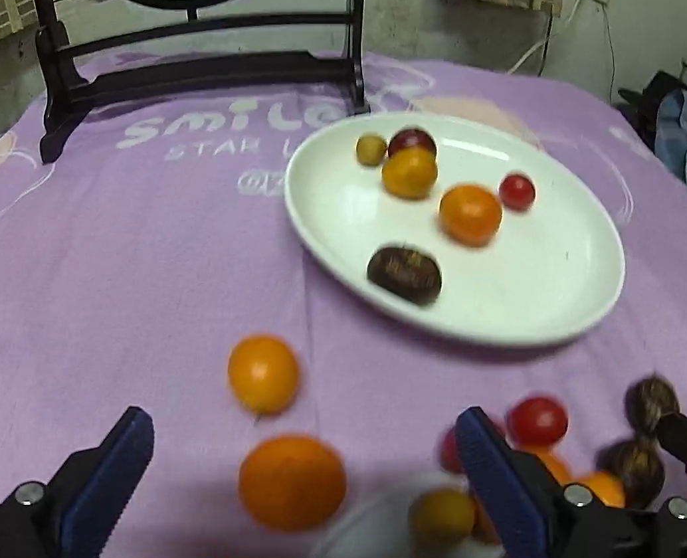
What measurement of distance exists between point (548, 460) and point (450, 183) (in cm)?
23.9

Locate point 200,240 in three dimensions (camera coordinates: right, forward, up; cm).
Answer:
(-9.6, 26.4, 2.7)

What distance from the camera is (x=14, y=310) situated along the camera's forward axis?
0.21 metres

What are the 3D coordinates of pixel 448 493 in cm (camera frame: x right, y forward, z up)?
(4.6, 15.2, -9.0)

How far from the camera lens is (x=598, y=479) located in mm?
145

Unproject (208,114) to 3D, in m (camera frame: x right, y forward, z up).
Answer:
(-0.137, 0.389, 0.175)

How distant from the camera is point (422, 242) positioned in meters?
0.28

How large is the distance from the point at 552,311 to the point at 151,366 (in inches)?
9.69

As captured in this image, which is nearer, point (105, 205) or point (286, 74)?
point (105, 205)

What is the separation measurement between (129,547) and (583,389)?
0.26 meters

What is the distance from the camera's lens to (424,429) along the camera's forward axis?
191 millimetres

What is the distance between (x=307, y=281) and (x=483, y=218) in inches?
4.78

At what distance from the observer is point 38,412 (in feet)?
0.55

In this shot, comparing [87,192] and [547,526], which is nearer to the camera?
[547,526]

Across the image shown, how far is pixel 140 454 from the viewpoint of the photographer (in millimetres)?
93

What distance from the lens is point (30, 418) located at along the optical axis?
165 millimetres

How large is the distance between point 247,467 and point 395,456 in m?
0.07

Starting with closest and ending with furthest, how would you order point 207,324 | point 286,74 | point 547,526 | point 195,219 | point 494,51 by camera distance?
point 547,526 → point 207,324 → point 195,219 → point 286,74 → point 494,51

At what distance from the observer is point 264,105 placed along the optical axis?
40.7 cm

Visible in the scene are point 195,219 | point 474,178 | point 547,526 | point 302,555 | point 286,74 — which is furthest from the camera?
point 286,74

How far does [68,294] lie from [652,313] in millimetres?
425

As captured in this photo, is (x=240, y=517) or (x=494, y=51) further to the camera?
(x=494, y=51)

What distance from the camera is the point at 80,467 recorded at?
70 millimetres
